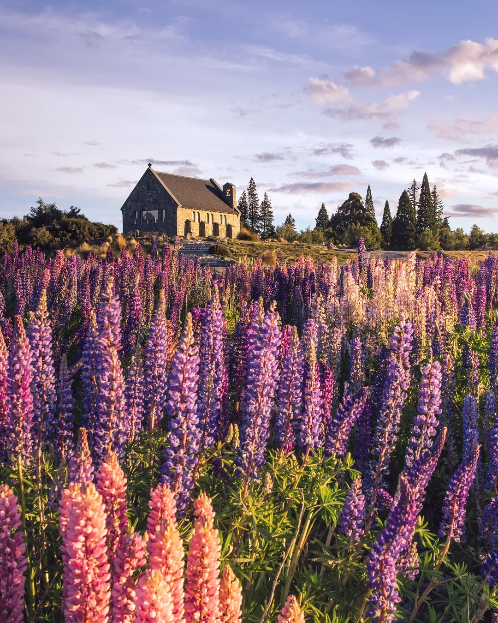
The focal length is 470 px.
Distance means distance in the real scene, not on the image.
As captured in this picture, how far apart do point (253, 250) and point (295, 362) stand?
29375 millimetres

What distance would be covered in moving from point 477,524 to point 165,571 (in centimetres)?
367

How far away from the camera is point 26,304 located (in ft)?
30.8

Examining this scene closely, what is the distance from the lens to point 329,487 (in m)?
3.31

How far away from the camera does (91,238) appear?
40969 mm

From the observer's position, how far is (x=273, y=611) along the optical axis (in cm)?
257

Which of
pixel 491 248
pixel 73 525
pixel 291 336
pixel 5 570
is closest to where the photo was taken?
pixel 73 525

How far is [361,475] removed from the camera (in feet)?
13.0

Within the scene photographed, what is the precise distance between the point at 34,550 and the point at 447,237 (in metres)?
81.6

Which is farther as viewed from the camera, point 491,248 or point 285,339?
point 491,248

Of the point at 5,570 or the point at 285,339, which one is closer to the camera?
the point at 5,570

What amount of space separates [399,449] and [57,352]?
397 cm

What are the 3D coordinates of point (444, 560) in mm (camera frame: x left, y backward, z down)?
(-1238, -2984, 1574)

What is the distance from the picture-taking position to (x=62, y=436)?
11.8 feet

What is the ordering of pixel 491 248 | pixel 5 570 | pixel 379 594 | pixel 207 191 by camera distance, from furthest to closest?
pixel 207 191 → pixel 491 248 → pixel 379 594 → pixel 5 570

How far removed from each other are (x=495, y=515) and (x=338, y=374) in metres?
2.80

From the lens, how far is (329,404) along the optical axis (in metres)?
3.98

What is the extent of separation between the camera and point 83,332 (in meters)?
6.38

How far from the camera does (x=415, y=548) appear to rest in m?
2.78

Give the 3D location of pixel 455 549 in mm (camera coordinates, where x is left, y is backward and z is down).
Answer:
(-1735, -3959, 1999)

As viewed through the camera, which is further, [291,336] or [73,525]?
[291,336]

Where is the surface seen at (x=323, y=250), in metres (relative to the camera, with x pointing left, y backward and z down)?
(-5.64, -35.62, -4.62)

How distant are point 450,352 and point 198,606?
5793 millimetres
